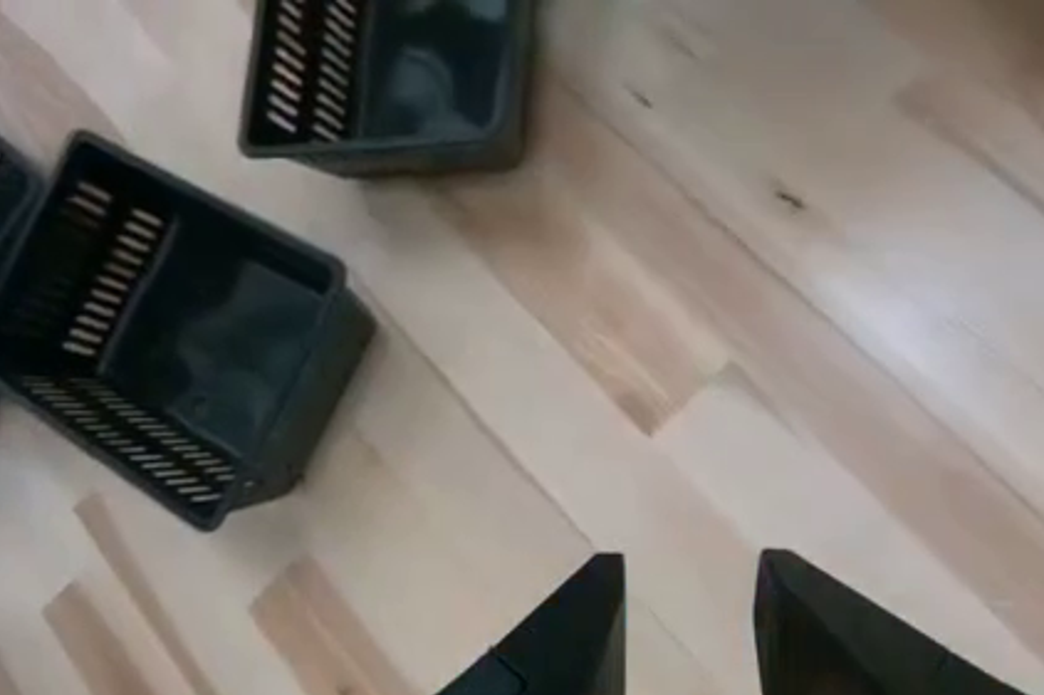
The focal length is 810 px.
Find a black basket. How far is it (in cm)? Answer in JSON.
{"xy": [176, 330], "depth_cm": 37.5}
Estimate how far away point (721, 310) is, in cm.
31.0
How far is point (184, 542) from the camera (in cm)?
36.3
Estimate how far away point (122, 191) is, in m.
0.357
